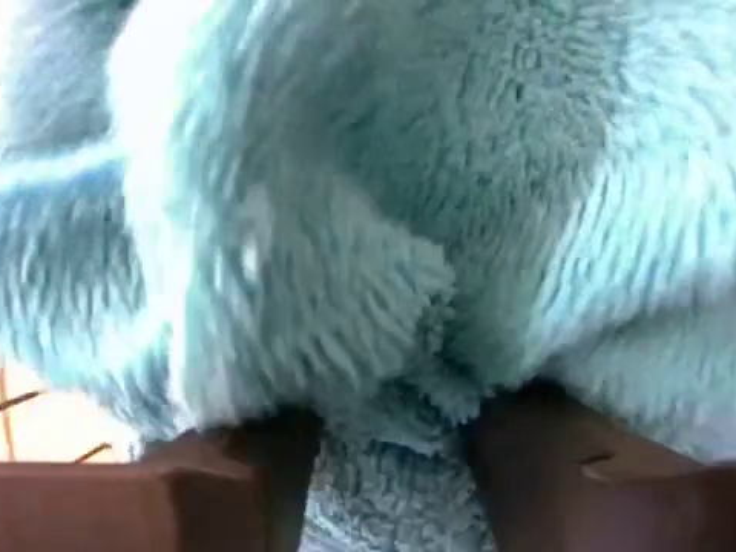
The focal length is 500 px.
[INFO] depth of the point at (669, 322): 0.082 metres
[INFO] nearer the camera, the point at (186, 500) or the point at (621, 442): the point at (186, 500)
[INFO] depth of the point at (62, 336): 0.080 metres
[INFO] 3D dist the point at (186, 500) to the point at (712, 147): 0.087 metres
